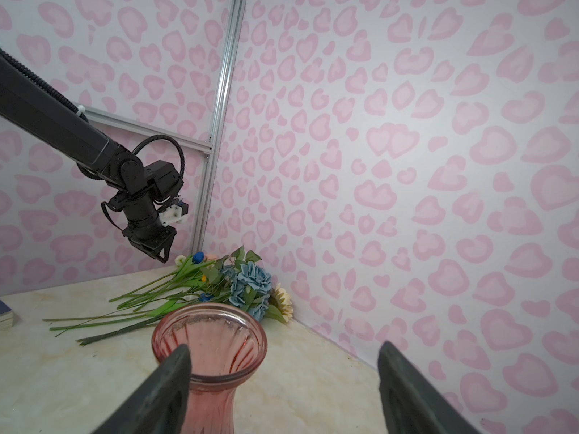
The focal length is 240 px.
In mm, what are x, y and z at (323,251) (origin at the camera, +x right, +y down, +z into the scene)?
(93, 90, 680)

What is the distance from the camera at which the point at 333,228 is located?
66.6 cm

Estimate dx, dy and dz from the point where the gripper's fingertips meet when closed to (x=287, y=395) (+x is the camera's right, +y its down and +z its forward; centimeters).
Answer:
(0.0, 25.3, 34.5)

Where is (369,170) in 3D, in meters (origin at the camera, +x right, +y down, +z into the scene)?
(0.202, -0.110, 0.620)

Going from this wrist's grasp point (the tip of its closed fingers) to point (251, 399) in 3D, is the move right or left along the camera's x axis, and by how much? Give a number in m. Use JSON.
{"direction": "left", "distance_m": 0.063}

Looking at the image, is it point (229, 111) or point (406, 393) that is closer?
point (406, 393)

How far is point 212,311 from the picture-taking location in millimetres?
257

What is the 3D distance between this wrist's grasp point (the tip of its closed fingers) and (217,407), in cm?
15.4

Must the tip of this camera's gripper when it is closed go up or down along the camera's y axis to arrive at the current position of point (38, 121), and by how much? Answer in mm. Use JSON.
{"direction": "up", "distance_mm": 171}

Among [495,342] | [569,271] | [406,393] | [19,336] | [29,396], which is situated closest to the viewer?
[406,393]

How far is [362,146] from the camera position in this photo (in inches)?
24.86

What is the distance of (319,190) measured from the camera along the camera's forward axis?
2.269 feet

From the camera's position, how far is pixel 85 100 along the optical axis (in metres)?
0.586

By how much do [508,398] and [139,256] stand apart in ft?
3.244

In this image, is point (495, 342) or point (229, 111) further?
point (229, 111)

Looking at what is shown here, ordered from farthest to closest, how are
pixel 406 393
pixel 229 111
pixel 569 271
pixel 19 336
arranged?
1. pixel 229 111
2. pixel 569 271
3. pixel 19 336
4. pixel 406 393

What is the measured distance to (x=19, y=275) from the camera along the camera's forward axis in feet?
1.851

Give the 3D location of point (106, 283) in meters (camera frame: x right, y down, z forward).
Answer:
(-0.475, 0.162, 0.615)

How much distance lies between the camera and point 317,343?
606mm

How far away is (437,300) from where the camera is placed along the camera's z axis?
53.6cm

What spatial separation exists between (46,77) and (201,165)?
437 mm

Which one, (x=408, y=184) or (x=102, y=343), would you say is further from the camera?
(x=408, y=184)

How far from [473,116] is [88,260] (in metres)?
1.016

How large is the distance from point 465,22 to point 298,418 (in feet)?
2.615

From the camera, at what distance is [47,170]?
56.2cm

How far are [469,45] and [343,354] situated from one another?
0.700 m

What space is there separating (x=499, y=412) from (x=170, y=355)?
0.673 metres
